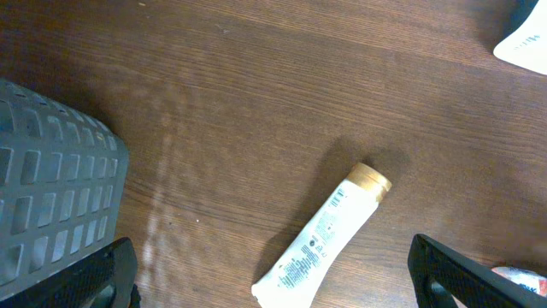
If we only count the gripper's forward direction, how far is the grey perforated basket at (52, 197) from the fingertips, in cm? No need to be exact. Around 12 centimeters forward.
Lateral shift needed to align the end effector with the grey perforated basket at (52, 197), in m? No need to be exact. It's 0.18 meters to the left.
